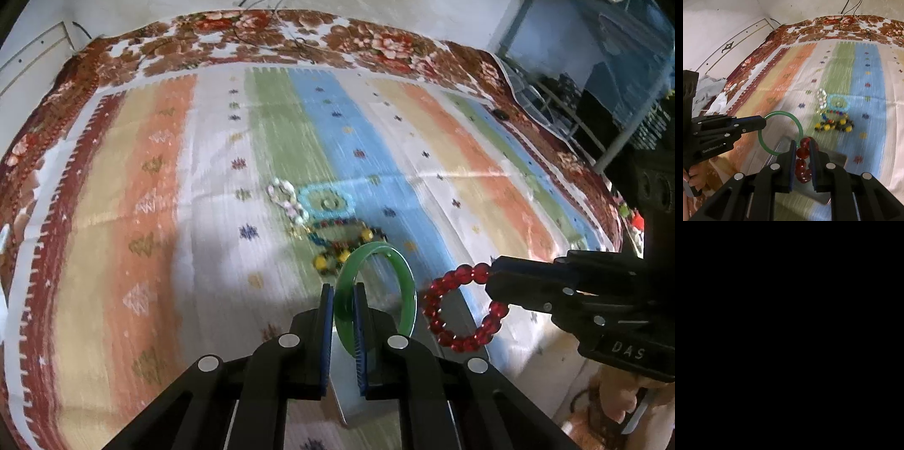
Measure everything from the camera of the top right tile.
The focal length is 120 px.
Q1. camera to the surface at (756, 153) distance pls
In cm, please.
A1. About 30.8cm.

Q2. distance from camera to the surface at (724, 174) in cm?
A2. About 29.6cm.

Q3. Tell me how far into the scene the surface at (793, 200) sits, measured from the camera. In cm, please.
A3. About 20.3cm.

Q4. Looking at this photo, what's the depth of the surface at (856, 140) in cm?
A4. About 23.9cm.

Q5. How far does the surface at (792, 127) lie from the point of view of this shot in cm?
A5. About 32.7cm.

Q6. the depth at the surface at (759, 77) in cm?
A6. About 59.5cm.

